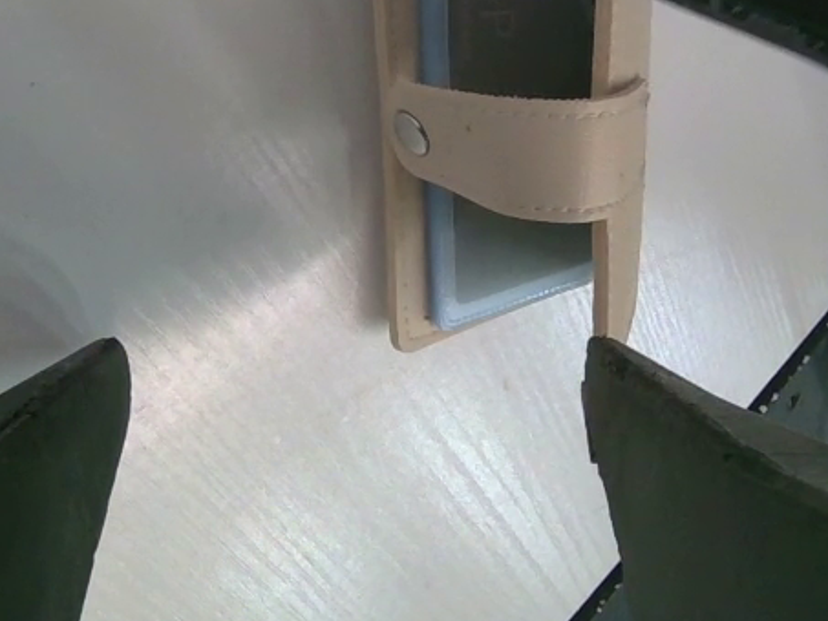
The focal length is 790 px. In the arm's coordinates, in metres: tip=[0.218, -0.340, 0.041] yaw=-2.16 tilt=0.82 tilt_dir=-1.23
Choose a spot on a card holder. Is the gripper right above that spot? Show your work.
Card holder: at (538, 157)
Going straight down, the gripper lands at: (277, 310)
Error right in the image ≈ 0.024 m
Error up in the image ≈ 0.038 m
Image right, in the arm's axes = (cos(yaw), sin(yaw)) = (cos(-2.16), sin(-2.16)) = (-0.556, -0.831)
Image up, in the arm's axes = (-sin(yaw), cos(yaw)) = (0.831, -0.556)
Move = error right · image right + error up · image up = 0.024 · (-0.556, -0.831) + 0.038 · (0.831, -0.556) = (0.018, -0.041) m
Goal = tip + move = (0.218, -0.340) + (0.018, -0.041) = (0.236, -0.381) m
Distance to move = √(0.018² + (-0.041)²) = 0.045 m
Lined up (within 0.02 m)? 0.045 ≥ 0.02, so no
